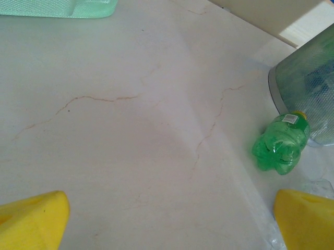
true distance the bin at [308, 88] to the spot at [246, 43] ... 16.8 cm
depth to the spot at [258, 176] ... 30.8 cm
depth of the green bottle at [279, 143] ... 28.1 cm
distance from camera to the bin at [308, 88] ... 37.7 cm
